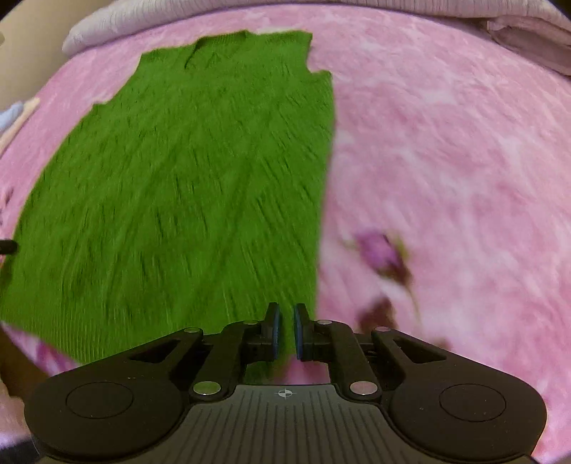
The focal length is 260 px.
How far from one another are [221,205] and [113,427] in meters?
0.186

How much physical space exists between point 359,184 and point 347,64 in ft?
0.758

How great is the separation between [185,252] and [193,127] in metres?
0.149

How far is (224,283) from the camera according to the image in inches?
7.18

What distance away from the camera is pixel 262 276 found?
183 mm

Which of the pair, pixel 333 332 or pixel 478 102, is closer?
pixel 333 332

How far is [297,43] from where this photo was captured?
34.0cm

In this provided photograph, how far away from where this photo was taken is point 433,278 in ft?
0.554

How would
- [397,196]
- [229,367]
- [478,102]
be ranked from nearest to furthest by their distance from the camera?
[229,367], [397,196], [478,102]

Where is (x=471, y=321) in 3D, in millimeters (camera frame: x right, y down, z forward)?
(140, 57, 149)

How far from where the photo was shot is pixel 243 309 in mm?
173

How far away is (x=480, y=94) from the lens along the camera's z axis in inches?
10.51

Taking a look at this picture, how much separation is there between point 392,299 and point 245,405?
0.143 metres

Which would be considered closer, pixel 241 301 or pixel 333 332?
pixel 333 332

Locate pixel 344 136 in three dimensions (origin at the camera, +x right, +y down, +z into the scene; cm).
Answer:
(6.5, -10.7, 24.3)

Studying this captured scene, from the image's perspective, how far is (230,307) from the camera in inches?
6.89

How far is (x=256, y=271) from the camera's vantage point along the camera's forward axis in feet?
0.605

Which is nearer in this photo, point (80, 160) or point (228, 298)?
point (228, 298)

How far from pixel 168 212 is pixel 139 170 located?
0.248 feet

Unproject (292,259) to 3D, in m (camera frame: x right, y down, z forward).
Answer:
(0.010, 0.012, 0.187)

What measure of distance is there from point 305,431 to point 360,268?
14.7 cm

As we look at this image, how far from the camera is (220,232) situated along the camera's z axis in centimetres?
19.9

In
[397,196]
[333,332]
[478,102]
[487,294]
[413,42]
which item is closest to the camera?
[333,332]
